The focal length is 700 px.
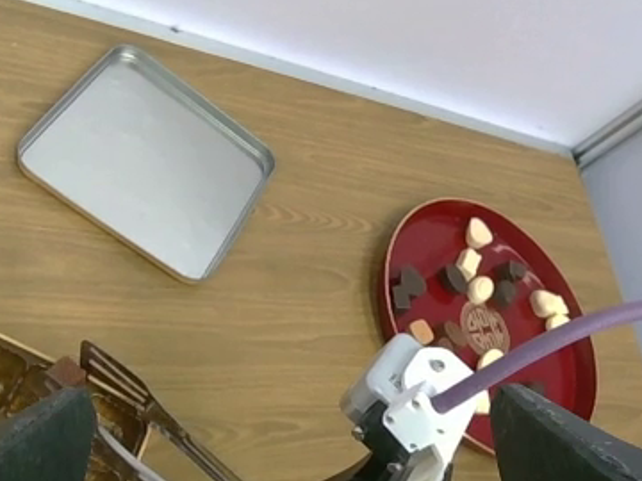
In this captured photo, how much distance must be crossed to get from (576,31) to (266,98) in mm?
389

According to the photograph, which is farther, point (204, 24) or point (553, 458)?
point (204, 24)

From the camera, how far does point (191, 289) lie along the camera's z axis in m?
0.58

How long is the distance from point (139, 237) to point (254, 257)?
0.11 meters

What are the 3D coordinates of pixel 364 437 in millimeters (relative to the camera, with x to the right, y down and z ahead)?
(18, 80, 275)

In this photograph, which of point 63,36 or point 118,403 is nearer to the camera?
point 118,403

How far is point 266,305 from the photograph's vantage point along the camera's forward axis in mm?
614

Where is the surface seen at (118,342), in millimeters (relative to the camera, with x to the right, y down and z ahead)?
(-155, 78, 521)

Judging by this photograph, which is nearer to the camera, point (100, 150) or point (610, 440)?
point (610, 440)

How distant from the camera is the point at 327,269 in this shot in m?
0.67

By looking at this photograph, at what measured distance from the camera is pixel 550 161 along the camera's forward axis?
3.311ft

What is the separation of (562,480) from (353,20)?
72.3 centimetres

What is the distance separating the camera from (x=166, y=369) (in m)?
0.53

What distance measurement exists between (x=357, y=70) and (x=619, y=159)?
0.45 metres

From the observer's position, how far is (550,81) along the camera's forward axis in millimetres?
933

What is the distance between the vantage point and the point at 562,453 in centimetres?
10.8

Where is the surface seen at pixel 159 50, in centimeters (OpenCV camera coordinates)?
(-15.8, -18.3, 69.5)

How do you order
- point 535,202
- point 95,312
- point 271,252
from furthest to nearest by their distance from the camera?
point 535,202 > point 271,252 > point 95,312

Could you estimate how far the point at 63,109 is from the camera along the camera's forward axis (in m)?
0.60

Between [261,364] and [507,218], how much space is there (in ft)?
1.25

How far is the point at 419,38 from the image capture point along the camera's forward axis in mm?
822

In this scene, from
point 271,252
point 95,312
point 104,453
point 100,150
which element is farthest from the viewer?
point 271,252

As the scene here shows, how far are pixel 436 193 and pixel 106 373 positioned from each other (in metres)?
0.49
